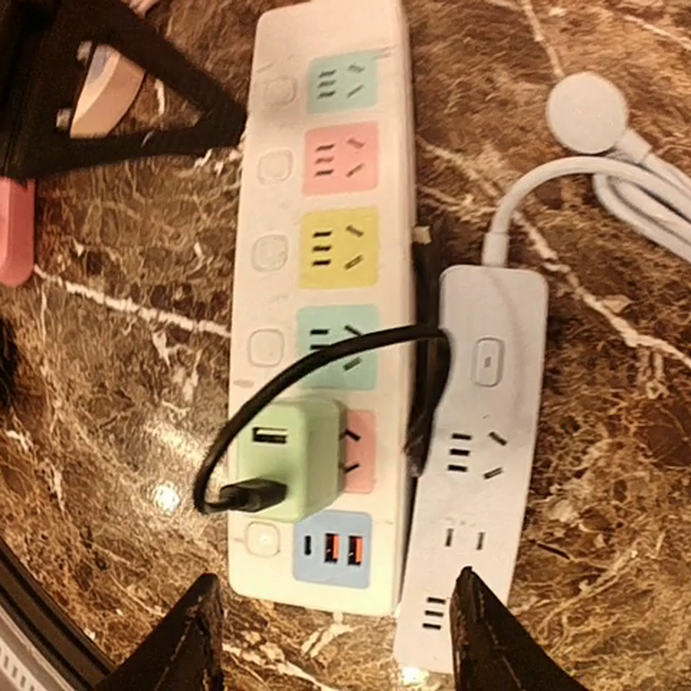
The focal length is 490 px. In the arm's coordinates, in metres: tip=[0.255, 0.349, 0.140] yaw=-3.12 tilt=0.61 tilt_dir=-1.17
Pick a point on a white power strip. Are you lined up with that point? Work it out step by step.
White power strip: at (471, 495)
Where the gripper would land if lowered vertically: (400, 504)
Error right in the picture: about 0.028 m
Error up in the picture: about 0.003 m
Picture right, in the arm's axes = (cos(yaw), sin(yaw)) = (cos(-3.12), sin(-3.12)) = (-1.000, -0.022)
Picture up, in the arm's axes = (-sin(yaw), cos(yaw)) = (0.022, -1.000)
Move = error right * picture right + error up * picture up = 0.028 * (-1.000, -0.022) + 0.003 * (0.022, -1.000) = (-0.028, -0.004) m
New position = tip + move = (0.255, 0.349) + (-0.028, -0.004) = (0.227, 0.345) m
Distance to move = sqrt((-0.028)^2 + (-0.004)^2) = 0.028 m
Lined up (within 0.02 m)? 0.028 >= 0.02, so no
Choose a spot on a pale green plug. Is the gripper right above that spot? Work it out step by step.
Pale green plug: at (288, 446)
Where the gripper would land if lowered vertically: (400, 504)
Error right in the picture: about -0.030 m
Error up in the picture: about 0.027 m
Picture right, in the arm's axes = (cos(yaw), sin(yaw)) = (cos(-3.12), sin(-3.12)) = (-1.000, -0.022)
Picture up, in the arm's axes = (-sin(yaw), cos(yaw)) = (0.022, -1.000)
Move = error right * picture right + error up * picture up = -0.030 * (-1.000, -0.022) + 0.027 * (0.022, -1.000) = (0.031, -0.026) m
New position = tip + move = (0.255, 0.349) + (0.031, -0.026) = (0.286, 0.323) m
Distance to move = sqrt(0.031^2 + (-0.026)^2) = 0.040 m
Lined up (within 0.02 m)? 0.040 >= 0.02, so no
